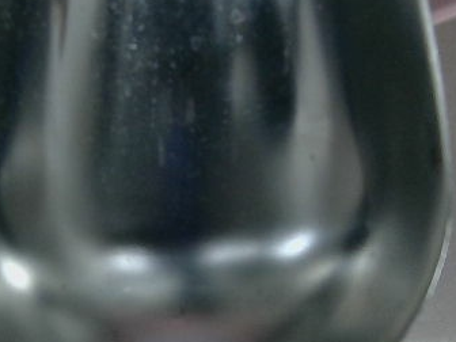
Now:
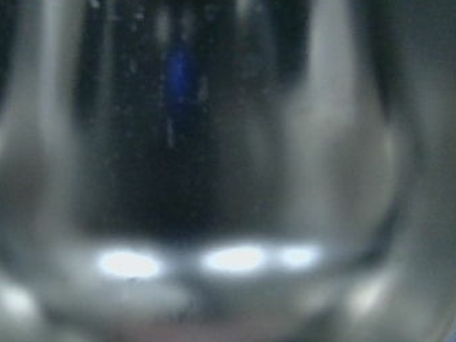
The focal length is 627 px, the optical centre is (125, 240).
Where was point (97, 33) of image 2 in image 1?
moved
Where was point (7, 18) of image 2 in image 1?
moved
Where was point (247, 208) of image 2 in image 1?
moved
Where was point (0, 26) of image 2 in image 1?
moved
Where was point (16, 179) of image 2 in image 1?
moved
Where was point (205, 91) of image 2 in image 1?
moved
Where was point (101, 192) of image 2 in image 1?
moved
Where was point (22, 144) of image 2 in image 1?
moved
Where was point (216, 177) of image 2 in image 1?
moved
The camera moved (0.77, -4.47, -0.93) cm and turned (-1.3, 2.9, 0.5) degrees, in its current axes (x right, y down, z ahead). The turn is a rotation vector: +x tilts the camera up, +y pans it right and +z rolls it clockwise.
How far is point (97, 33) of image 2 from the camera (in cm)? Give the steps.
In image 1: it moved, so can't triangulate
Depth ≈ 9.5 cm
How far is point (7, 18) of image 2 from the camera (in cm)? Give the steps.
In image 1: it moved, so can't triangulate
Depth ≈ 9.7 cm
